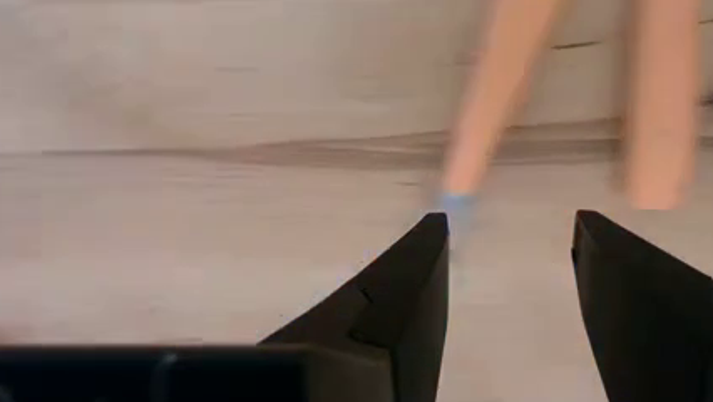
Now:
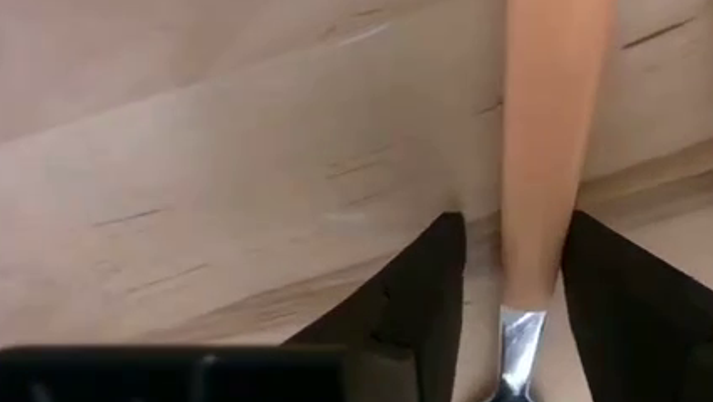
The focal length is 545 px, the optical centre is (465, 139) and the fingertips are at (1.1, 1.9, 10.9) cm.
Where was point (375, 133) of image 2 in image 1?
[392, 58]
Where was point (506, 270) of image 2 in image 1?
[448, 162]
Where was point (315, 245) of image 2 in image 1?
[335, 119]
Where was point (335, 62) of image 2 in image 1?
[385, 9]
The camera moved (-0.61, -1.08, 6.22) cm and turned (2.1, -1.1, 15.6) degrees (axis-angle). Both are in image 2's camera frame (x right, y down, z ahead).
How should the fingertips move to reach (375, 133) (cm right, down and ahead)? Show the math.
In image 1: (392, 58)
Lens distortion: small
With the camera's turn undone = (392, 58) rotated by (-2.1, 1.1, -15.6) degrees = (387, 99)
Shift in y = 99 − 133 = -34 px
Pixels from centre = 99 − 139 = -40 px
Depth = (focal length × move down − pixels from centre × move ahead) / shift = (545 × (-1.08) − (-40) × 6.22) / (-34) = (-588.6 − (-248.8)) / (-34) = -339.8 / (-34) = 10.0 cm
Right of the camera = (x − centre x) × depth / focal length = (375 − 465) × 10.0 / 545 = -1.7 cm
Down from the camera = (y − centre y) × depth / focal length = (133 − 139) × 10.0 / 545 = -0.1 cm
Offset = (right, down, depth) − fingertips = (-1.7, -0.1, 10.0) − (1.1, 1.9, 10.9) = (-2.8, -2.0, -0.9) cm
Would closing now pinch that exact spot? no
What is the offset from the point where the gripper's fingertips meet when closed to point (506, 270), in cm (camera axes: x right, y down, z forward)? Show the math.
In image 1: (448, 162)
Lens distortion: small
With the camera's turn undone = (448, 162) rotated by (-2.1, 1.1, -15.6) degrees = (468, 184)
Shift in y = 184 − 270 = -86 px
Pixels from centre = 184 − 139 = 45 px
Depth = (focal length × move down − pixels from centre × move ahead) / shift = (545 × (-1.08) − 45 × 6.22) / (-86) = (-588.6 − 279.9) / (-86) = -868.5 / (-86) = 10.1 cm
Right of the camera = (x − centre x) × depth / focal length = (506 − 465) × 10.1 / 545 = 0.8 cm
Down from the camera = (y − centre y) × depth / focal length = (270 − 139) × 10.1 / 545 = 2.4 cm
Offset = (right, down, depth) − fingertips = (0.8, 2.4, 10.1) − (1.1, 1.9, 10.9) = (-0.3, 0.5, -0.8) cm
Would closing now pinch that exact spot? yes
